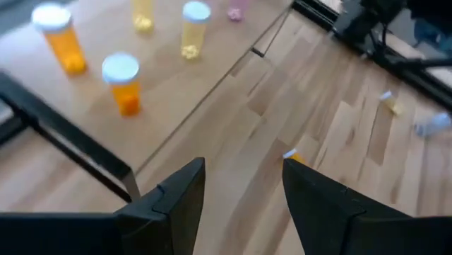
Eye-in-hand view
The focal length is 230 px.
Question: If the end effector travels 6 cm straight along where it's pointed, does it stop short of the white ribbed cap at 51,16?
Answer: Yep.

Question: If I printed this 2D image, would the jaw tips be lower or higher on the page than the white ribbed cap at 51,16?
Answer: The jaw tips are lower in the 2D image.

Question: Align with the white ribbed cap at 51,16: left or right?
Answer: Easy: left.

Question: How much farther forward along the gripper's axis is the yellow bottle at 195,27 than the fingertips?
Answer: Estimated 15.7 cm.

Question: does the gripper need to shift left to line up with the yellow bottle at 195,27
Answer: Yep.

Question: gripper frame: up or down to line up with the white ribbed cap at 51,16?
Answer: Move up.

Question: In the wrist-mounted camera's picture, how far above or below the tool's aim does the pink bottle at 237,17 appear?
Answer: About 9.4 cm up.

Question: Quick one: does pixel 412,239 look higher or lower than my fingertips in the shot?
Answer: In the shot, pixel 412,239 appears lower than the fingertips.

